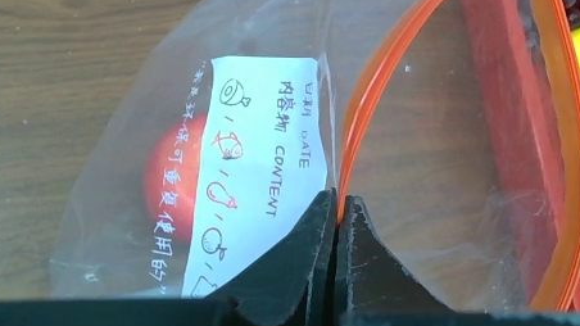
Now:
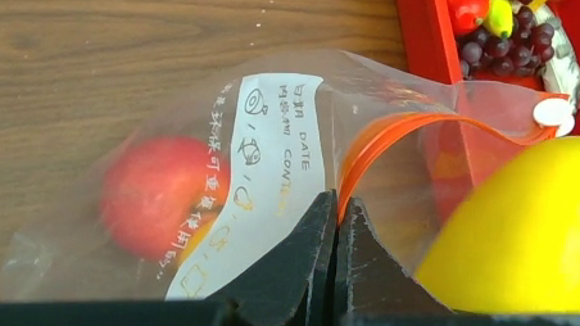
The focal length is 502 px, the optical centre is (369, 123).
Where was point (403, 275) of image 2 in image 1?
on the gripper
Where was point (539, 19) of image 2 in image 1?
out of view
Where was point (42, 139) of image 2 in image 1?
[91, 93]
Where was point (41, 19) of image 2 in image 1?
out of view
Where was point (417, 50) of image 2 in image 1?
[473, 7]
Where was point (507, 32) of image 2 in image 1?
out of view
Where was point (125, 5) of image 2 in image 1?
out of view
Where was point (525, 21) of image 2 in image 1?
out of view
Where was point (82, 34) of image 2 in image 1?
out of view
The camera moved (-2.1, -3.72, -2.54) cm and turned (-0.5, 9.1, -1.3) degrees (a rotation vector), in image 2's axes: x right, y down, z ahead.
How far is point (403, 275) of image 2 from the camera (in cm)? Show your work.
Match in image 1: it moves with the camera, so can't triangulate
Depth by eye ≈ 8.9 cm
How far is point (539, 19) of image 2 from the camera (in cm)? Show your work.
Match in image 1: out of view, so can't triangulate
Depth by eye ≈ 56.0 cm
